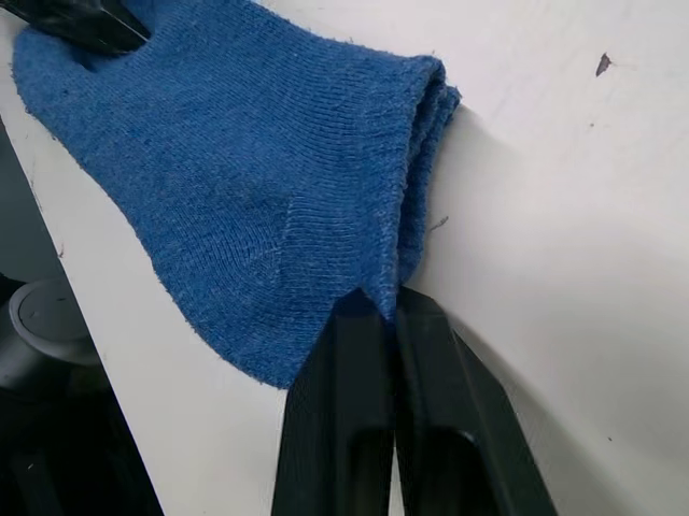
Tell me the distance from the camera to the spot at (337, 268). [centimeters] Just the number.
9.9

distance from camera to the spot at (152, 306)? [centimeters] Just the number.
12.5

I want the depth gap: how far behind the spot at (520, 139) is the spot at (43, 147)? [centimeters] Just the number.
6.3

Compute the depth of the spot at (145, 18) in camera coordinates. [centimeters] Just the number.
15.5

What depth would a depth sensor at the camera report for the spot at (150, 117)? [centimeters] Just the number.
13.4

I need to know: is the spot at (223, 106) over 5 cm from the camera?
yes

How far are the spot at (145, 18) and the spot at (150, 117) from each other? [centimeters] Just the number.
5.1

